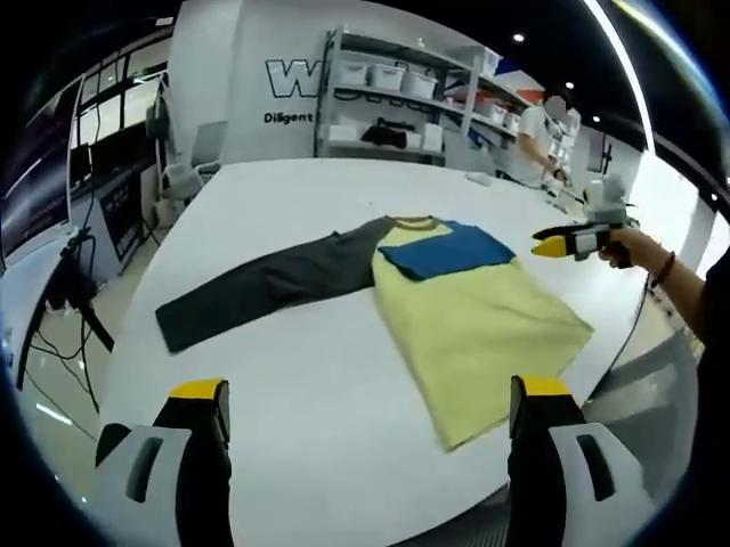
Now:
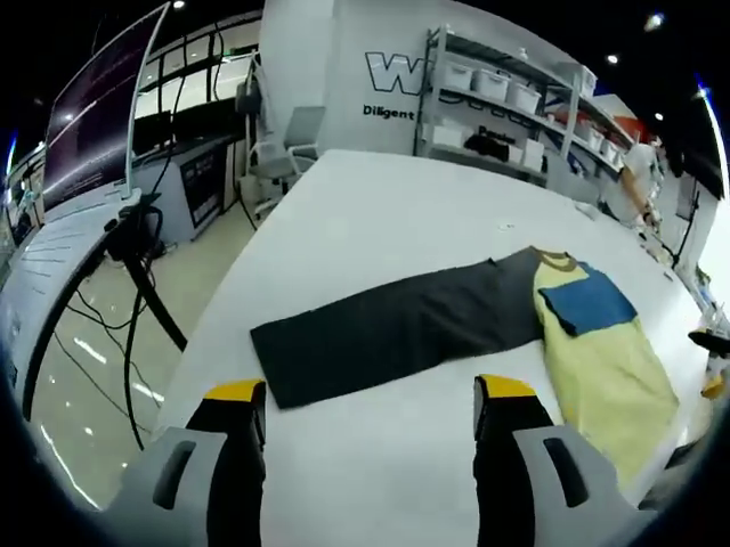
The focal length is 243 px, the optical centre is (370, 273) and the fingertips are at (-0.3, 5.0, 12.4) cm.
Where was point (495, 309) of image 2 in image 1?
[331, 269]
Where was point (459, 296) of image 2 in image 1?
[298, 264]
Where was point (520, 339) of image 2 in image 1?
[352, 288]
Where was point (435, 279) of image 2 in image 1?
[280, 255]
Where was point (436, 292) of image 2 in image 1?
[278, 264]
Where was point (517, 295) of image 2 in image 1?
[356, 256]
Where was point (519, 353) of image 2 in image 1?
[352, 299]
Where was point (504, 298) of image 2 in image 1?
[343, 259]
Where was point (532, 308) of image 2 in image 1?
[369, 263]
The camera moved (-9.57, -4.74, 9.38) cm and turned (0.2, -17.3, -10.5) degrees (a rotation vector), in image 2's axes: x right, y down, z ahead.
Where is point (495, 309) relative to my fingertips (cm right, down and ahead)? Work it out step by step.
In image 1: (331, 269)
Lens distortion: too large to triangulate
Depth ≈ 25.2 cm
Right of the camera ≈ 14.5 cm
Down from the camera ≈ 4.1 cm
From the fingertips = (right, down, depth) − fingertips = (14.5, 4.1, 25.2) − (-0.3, 5.0, 12.4) = (14.8, -0.9, 12.8) cm
If I closed now, would that point be between the fingertips? no
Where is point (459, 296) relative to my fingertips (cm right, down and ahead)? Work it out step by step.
In image 1: (298, 264)
Lens distortion: too large to triangulate
Depth ≈ 26.4 cm
Right of the camera ≈ 10.2 cm
Down from the camera ≈ 2.7 cm
From the fingertips = (right, down, depth) − fingertips = (10.2, 2.7, 26.4) − (-0.3, 5.0, 12.4) = (10.5, -2.3, 14.0) cm
If I closed now, would that point be between the fingertips? no
